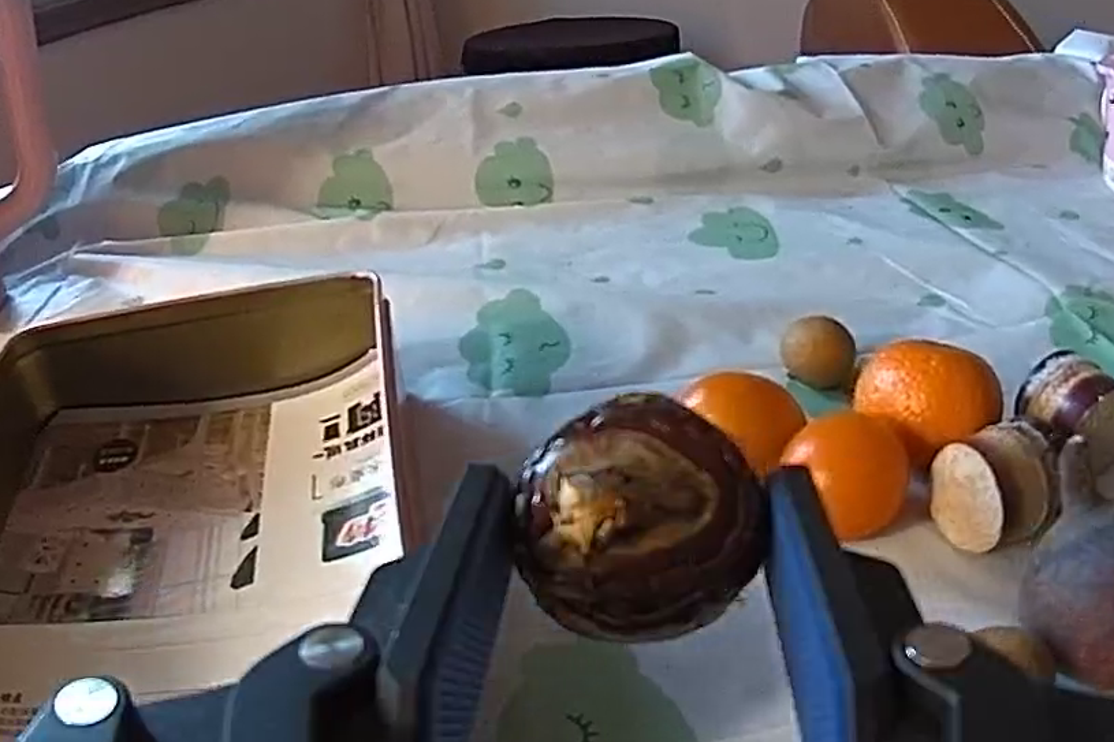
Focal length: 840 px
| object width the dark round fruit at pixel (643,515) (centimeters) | 3.5 |
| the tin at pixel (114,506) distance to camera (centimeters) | 23.0 |
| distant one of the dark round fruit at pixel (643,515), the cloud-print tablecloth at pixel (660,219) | cloud-print tablecloth |
